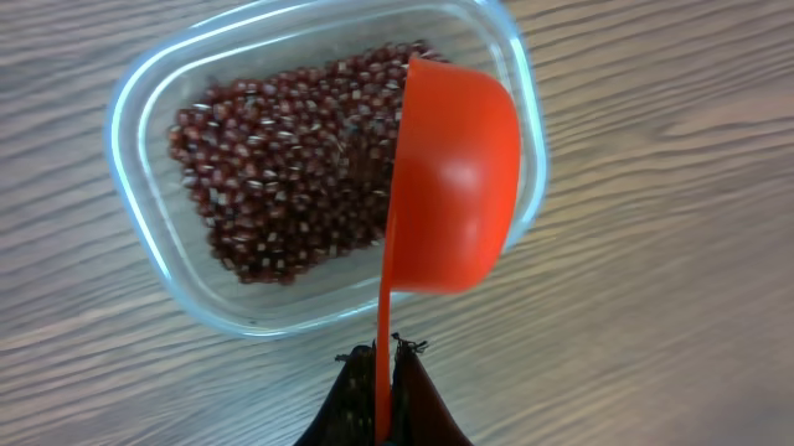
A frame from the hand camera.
Q: how much do we shift the wrist sideways to center the fingers on the bowl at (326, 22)
(A) 3.3 cm to the right (B) 3.3 cm to the left
A: (B)
Q: how much left or right till im lined up with the orange scoop
A: 1.7 cm to the right
Q: The orange scoop — how far ahead of the fingertips along the approach axis?
(A) 3.1 cm (B) 1.9 cm (C) 1.2 cm
A: (A)
Q: Still short of the bowl after the jaws advance 6 cm straight ahead?
(A) No (B) Yes
A: (B)
